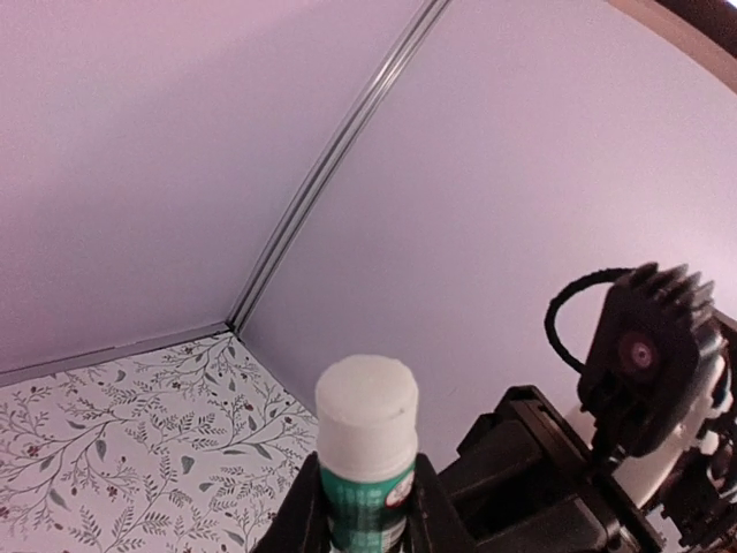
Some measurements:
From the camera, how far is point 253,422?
~23.2 in
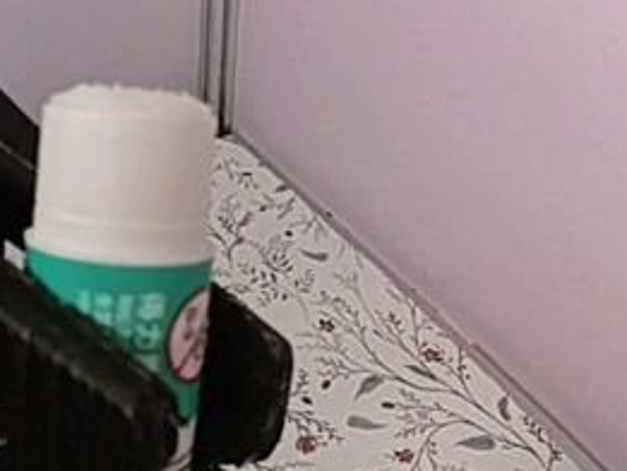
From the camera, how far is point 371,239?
~31.4 in
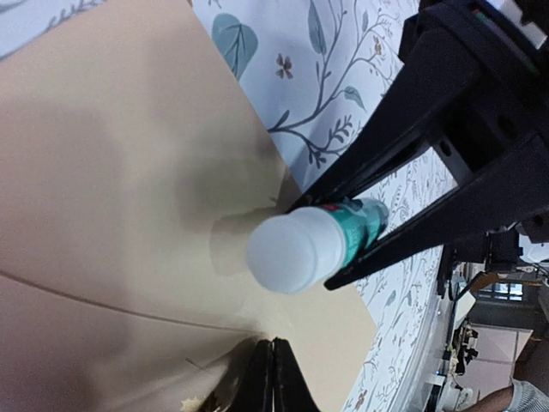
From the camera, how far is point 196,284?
~3.0 in
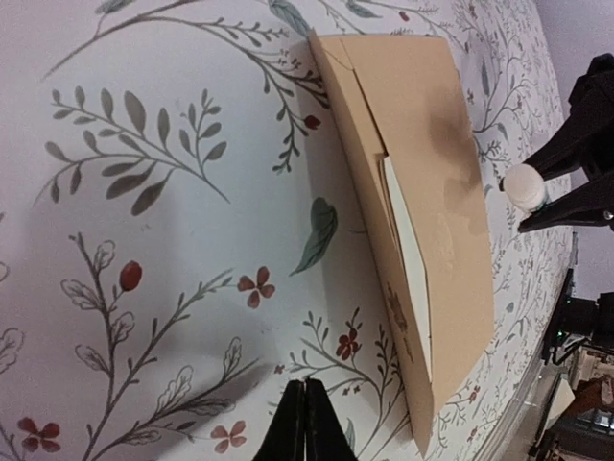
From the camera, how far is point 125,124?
~2.9 in
